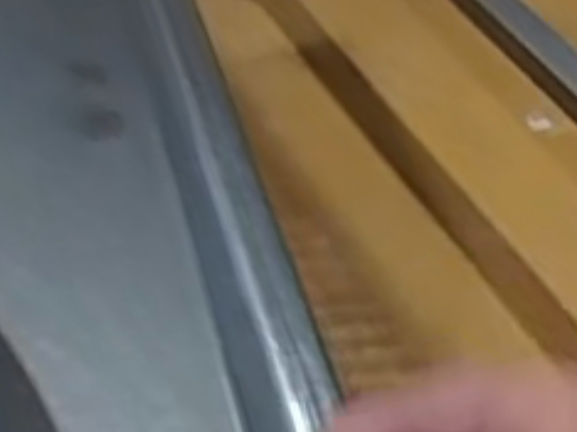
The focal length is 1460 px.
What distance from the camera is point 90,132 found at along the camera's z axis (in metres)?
0.927

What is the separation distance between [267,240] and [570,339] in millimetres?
1382

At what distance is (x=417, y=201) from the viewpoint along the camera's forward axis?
2128mm

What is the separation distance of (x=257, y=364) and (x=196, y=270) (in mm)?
87

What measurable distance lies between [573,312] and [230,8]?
33.25 inches

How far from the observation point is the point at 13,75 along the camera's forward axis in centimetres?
95.3

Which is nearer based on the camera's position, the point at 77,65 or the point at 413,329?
the point at 77,65

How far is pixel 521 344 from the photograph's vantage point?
2089 millimetres

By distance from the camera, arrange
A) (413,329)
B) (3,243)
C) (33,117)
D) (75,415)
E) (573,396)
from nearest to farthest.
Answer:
1. (573,396)
2. (75,415)
3. (3,243)
4. (33,117)
5. (413,329)

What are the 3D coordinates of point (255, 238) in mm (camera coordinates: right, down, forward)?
(-18, 12, 792)

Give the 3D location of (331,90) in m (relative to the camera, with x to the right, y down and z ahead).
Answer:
(0.067, -0.196, 2.268)

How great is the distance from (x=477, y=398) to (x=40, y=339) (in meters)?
0.388

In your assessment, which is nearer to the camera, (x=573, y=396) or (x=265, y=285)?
(x=573, y=396)

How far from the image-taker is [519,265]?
2091 mm

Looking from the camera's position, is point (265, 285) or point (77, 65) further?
point (77, 65)

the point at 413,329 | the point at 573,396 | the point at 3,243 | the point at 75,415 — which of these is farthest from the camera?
the point at 413,329

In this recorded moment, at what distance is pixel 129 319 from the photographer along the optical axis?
78.8 centimetres

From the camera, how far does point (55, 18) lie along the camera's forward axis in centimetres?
100.1

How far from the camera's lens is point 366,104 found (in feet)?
7.487

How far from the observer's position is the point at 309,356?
0.719m

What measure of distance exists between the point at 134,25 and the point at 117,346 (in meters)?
0.305

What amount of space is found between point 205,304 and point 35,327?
0.092 meters

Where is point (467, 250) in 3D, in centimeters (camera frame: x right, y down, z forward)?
(25.9, 5.0, 211.1)
